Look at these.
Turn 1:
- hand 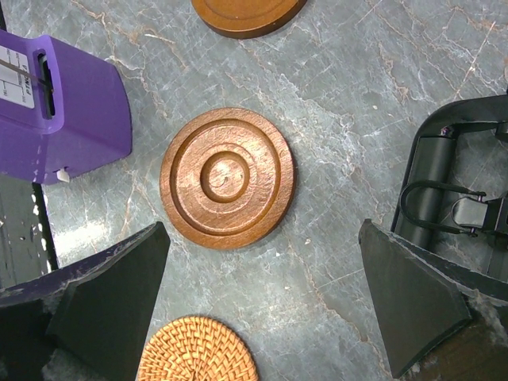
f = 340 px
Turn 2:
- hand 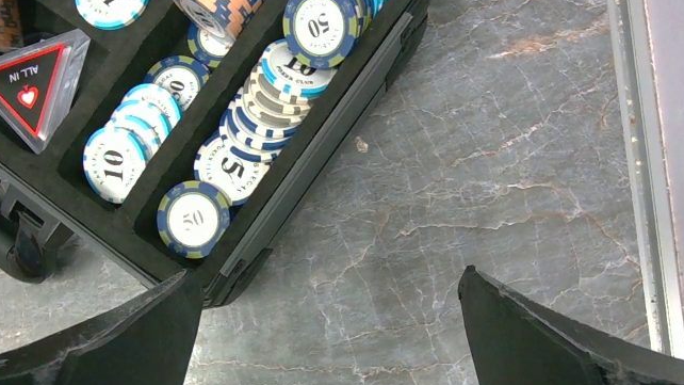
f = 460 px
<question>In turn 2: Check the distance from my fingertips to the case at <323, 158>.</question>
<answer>Roughly 0.105 m.</answer>
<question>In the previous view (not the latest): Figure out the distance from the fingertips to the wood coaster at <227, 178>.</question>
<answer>0.124 m from the fingertips.</answer>
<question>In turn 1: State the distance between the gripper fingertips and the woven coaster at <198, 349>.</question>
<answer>I estimate 0.155 m.</answer>
